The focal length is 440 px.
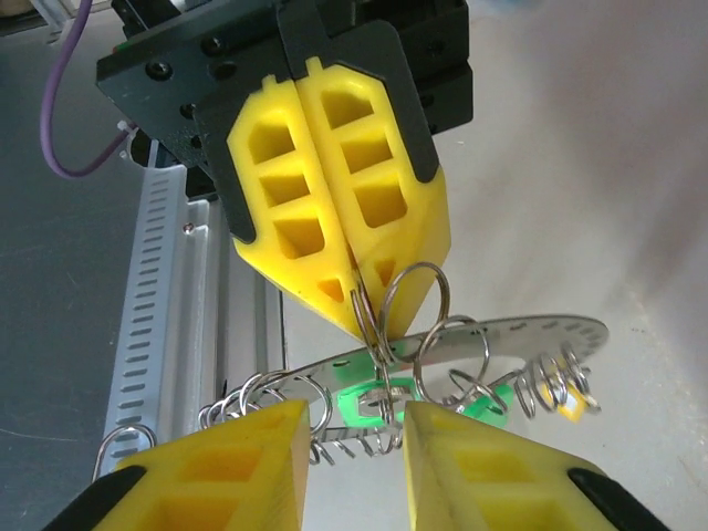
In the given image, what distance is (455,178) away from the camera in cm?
35.5

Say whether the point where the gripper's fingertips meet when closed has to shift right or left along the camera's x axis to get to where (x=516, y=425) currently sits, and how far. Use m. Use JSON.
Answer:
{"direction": "right", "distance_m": 0.096}

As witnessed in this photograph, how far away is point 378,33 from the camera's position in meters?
0.10

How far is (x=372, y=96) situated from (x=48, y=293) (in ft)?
1.25

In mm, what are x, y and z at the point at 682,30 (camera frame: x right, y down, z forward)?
(300, -213, 392)

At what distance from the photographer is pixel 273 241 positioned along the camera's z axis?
0.327 feet

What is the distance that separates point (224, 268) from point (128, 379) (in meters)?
0.11

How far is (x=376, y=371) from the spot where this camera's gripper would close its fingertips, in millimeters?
19

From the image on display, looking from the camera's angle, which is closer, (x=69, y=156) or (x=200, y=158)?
(x=200, y=158)

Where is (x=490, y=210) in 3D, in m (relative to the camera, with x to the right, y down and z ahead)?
(0.106, -0.042, 0.333)

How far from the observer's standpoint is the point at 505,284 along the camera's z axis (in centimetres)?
30.1

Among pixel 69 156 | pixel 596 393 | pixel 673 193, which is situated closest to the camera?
pixel 596 393

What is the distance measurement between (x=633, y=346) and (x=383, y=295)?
0.24 metres

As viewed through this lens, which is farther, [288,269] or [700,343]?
[700,343]

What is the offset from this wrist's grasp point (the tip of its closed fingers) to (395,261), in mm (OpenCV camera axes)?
(8, -34, 3)

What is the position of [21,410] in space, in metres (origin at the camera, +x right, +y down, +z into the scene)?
(-0.244, 0.107, 0.317)

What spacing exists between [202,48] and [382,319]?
83mm

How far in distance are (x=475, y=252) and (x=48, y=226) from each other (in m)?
0.39

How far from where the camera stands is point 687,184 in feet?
1.03

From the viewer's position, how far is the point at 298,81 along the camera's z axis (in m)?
0.10

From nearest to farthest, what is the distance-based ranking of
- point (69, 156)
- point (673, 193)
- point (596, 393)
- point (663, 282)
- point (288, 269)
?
point (288, 269)
point (596, 393)
point (663, 282)
point (673, 193)
point (69, 156)

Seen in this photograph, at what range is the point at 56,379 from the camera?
32.4cm

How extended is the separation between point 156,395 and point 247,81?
0.26 meters

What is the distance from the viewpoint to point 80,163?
44.5 centimetres

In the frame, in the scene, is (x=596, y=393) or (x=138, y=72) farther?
(x=596, y=393)

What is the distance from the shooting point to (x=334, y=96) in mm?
101

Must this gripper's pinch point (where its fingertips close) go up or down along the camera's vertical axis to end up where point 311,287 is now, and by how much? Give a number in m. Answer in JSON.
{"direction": "up", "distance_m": 0.029}
